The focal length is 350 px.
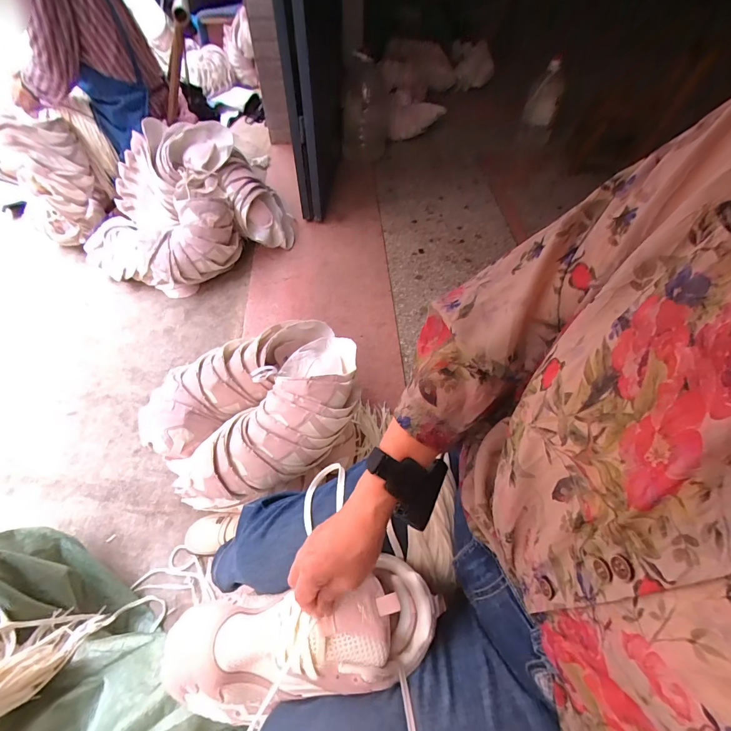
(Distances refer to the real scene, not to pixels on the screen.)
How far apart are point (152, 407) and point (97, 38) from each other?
125.5 centimetres

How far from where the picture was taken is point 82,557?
0.738 meters

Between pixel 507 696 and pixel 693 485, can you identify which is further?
pixel 507 696

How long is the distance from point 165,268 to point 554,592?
128.1 centimetres

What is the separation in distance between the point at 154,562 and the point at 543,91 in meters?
2.395

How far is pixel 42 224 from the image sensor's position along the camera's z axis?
1318mm

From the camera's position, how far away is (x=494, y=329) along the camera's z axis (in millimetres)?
279

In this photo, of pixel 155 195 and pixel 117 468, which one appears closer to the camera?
pixel 117 468

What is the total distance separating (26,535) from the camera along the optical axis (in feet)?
2.291

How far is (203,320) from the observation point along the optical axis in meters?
1.224

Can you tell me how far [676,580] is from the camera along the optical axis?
153 mm

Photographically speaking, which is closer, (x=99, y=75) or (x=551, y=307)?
(x=551, y=307)

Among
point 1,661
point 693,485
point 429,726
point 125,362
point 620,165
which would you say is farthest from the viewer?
point 620,165

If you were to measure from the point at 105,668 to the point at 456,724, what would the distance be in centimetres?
62.7

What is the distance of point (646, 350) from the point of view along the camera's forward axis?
6.68 inches

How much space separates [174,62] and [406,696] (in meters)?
1.717

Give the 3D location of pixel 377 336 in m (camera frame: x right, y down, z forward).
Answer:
(0.040, -0.095, 1.147)

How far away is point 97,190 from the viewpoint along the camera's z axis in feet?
4.806

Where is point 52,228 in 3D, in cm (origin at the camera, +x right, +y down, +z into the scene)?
(-116.2, -50.7, 131.0)

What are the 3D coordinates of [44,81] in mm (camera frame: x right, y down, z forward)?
(-1032, -913, 1134)

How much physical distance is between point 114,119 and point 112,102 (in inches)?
2.02

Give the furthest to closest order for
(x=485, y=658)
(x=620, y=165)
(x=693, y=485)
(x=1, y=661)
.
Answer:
(x=620, y=165), (x=1, y=661), (x=485, y=658), (x=693, y=485)

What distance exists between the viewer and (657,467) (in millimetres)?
163
